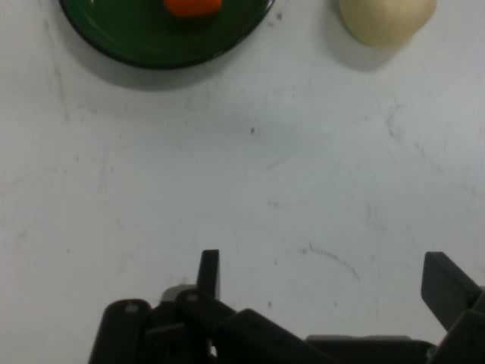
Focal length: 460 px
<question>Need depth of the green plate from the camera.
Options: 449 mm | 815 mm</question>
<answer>449 mm</answer>
